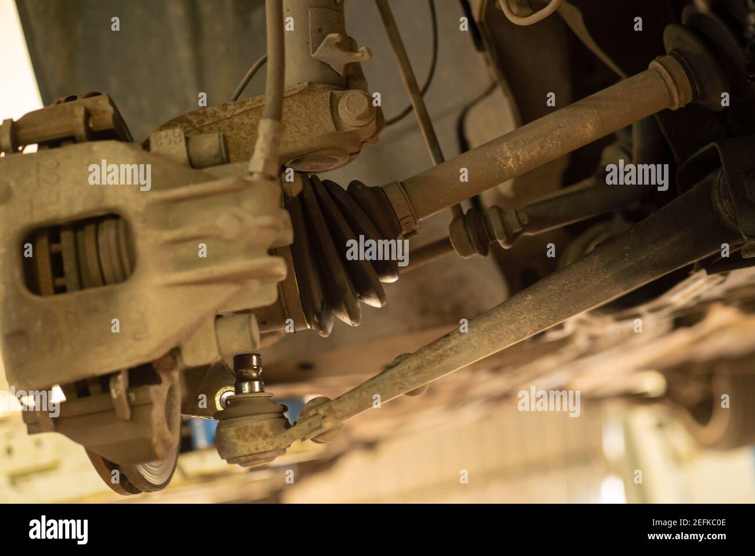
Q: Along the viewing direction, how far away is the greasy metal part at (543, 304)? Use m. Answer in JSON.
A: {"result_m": 0.694}
